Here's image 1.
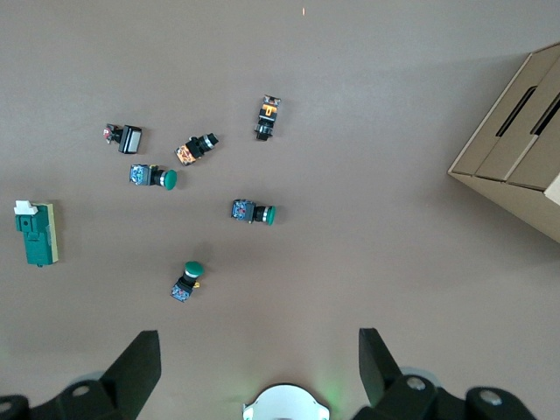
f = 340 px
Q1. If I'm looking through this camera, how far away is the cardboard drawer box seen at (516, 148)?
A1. 47.3 centimetres

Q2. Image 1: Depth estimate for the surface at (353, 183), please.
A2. 64.1 centimetres

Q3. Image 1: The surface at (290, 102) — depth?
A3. 61.4 centimetres

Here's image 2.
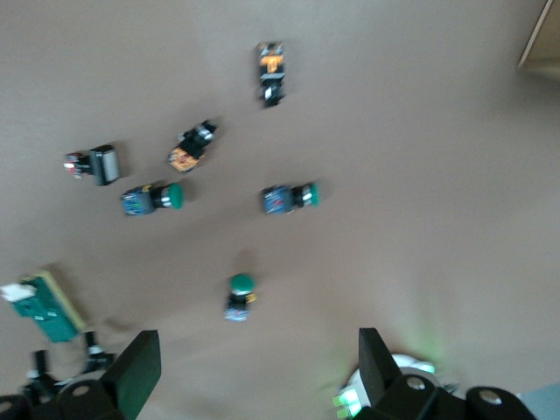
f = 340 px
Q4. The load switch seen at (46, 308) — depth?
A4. 51.7 centimetres

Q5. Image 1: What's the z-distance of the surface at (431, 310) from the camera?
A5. 68.8 centimetres

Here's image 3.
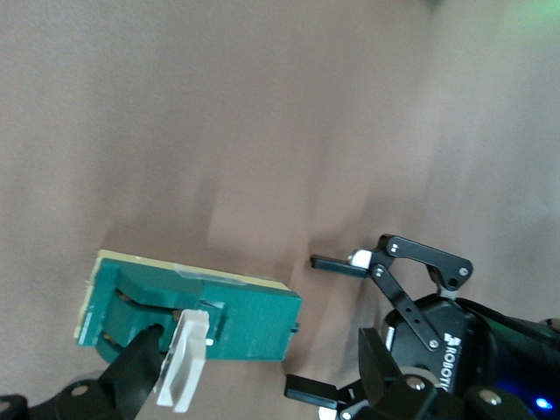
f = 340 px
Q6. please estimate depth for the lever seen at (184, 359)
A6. 13.2 centimetres

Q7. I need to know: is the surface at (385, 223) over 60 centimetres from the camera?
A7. No

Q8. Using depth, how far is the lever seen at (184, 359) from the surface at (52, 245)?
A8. 9.7 centimetres

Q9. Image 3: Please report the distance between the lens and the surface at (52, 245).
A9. 17.1 centimetres

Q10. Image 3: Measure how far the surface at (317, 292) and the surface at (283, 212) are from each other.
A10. 7.1 centimetres

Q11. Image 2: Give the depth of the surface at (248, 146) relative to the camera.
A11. 48.3 centimetres

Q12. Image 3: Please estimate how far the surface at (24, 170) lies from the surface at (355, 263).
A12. 19.6 centimetres

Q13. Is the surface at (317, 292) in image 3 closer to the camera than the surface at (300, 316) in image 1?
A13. Yes

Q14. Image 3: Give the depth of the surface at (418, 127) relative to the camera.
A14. 27.8 centimetres

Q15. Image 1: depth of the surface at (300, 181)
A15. 64.3 centimetres

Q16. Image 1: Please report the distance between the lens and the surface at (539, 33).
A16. 57.6 centimetres

